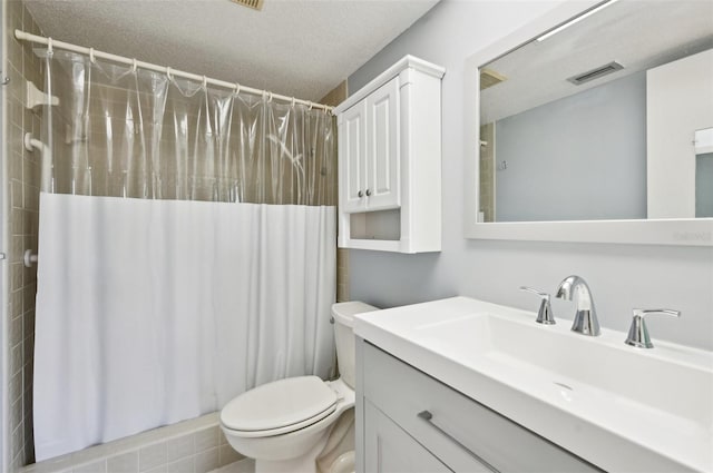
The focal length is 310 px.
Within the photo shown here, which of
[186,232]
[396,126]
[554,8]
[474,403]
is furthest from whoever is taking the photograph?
[186,232]

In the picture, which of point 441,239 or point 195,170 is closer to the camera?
point 441,239

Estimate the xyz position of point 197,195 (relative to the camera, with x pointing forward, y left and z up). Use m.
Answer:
(1.62, 0.83, 0.21)

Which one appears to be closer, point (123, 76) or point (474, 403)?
point (474, 403)

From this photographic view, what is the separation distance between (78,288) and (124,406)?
58cm

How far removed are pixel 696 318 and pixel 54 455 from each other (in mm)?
2250

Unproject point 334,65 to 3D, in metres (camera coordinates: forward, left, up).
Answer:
(1.82, 0.13, 1.01)

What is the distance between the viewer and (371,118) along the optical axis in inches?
55.8

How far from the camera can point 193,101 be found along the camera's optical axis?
5.26 ft

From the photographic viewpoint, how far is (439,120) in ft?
4.21

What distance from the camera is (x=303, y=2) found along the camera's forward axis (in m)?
1.33

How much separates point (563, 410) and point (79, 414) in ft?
6.03

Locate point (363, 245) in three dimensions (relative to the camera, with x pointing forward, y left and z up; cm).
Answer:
(154, -4, -4)

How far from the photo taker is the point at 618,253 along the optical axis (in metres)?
0.80

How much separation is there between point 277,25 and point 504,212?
133 cm

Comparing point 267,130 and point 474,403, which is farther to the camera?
point 267,130

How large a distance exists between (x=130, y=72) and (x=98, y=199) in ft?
1.98

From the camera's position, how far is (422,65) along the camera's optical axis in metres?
1.22

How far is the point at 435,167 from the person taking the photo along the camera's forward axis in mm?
1274

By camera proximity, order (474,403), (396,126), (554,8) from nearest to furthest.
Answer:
(474,403) < (554,8) < (396,126)

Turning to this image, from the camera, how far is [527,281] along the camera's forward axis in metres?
0.99

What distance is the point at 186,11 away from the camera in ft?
4.50

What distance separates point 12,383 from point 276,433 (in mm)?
1045
